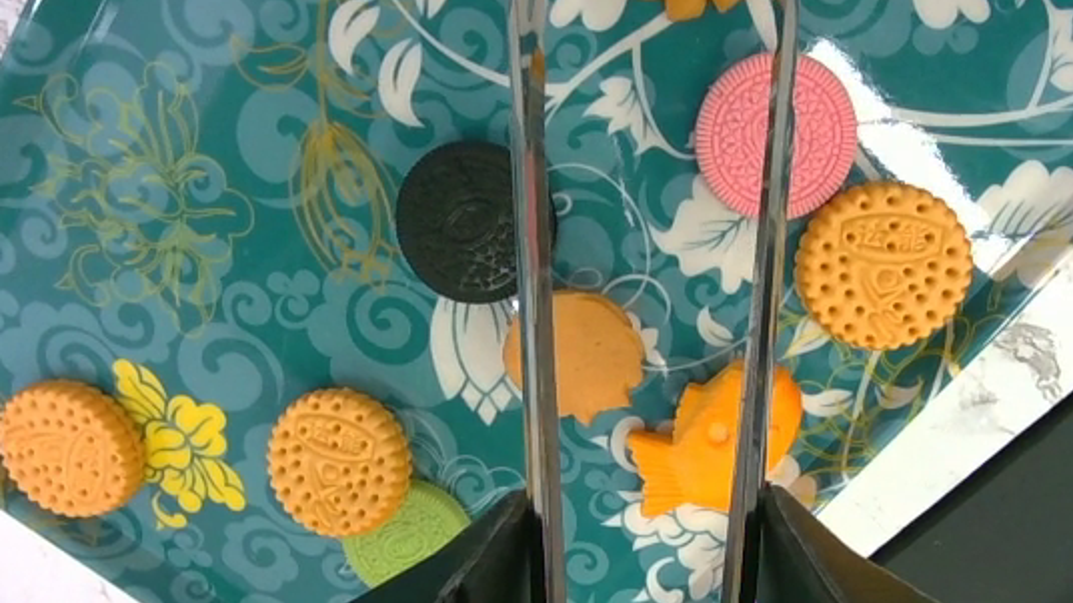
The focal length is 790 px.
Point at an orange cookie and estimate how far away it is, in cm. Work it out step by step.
Position in the image: (883, 257)
Edges: (822, 326), (944, 204)
Apparent span = sqrt((944 - 822)**2 + (326 - 204)**2) = 173 px
Actual span ~ 4.6 cm
Depth = focal length * actual span / apparent span = 790 * 4.6 / 173 = 21.0 cm
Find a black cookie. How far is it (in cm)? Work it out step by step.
Position in the image: (455, 221)
Edges: (451, 146), (459, 302)
Apparent span = sqrt((459 - 451)**2 + (302 - 146)**2) = 156 px
Actual span ~ 4.4 cm
Depth = focal length * actual span / apparent span = 790 * 4.4 / 156 = 22.3 cm
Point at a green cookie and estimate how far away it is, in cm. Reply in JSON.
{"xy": [429, 517], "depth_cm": 25.9}
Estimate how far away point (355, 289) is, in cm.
24.4
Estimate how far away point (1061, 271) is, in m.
0.232
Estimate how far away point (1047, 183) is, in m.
0.221
